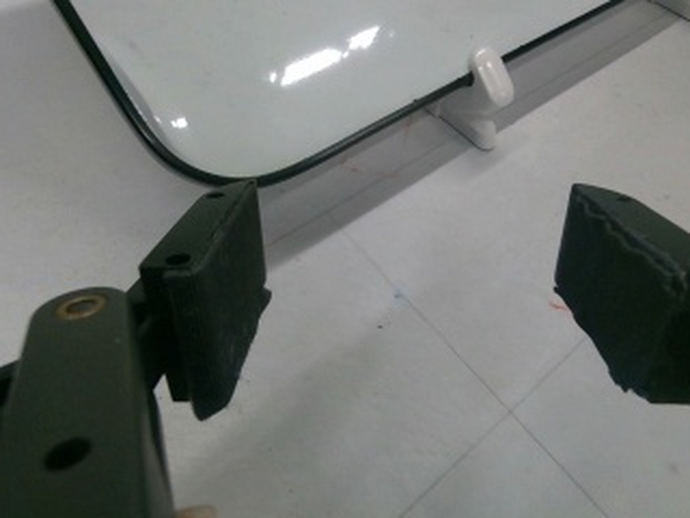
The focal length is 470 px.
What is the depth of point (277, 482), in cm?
12.3
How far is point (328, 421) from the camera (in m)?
0.133
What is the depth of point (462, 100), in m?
0.183
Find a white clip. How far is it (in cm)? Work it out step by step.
Location: (471, 104)
Endpoints: (461, 132), (505, 68)
Apparent size = sqrt((505 - 461)^2 + (132 - 68)^2) = 78 px
Actual size ≈ 3.1 cm
Depth = focal length * actual size / apparent size = 470 * 3.1 / 78 = 18.7 cm
